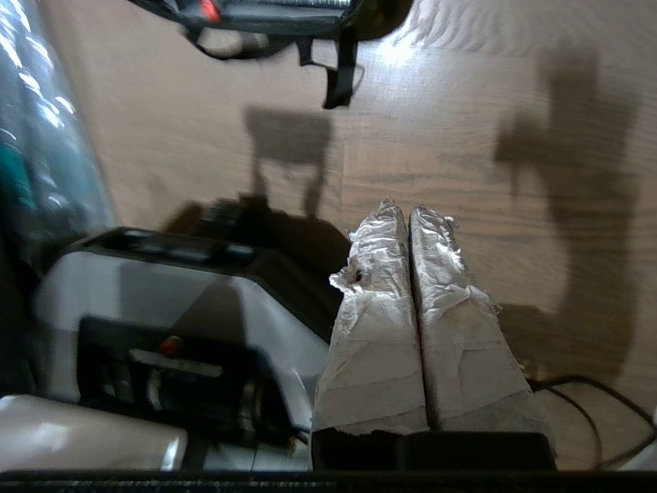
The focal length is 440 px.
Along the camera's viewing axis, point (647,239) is 0.59 metres out.
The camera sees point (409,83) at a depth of 0.60 metres.
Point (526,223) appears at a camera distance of 0.63 metres.
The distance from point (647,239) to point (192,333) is 0.65 metres.
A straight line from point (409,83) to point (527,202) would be 0.24 metres long.
